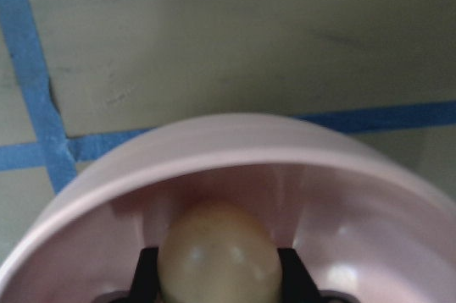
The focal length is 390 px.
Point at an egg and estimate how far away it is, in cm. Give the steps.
Position in the image: (219, 264)
Edge pixels: (158, 266), (280, 266)
Size in pixels = 280 - 158 = 122 px
Physical size ~ 4.1 cm
Distance from the camera = focal length * physical size / size in pixels = 390 * 4.1 / 122 = 13.1 cm
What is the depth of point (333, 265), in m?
0.145
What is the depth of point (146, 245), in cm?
15.0
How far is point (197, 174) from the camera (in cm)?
13.5
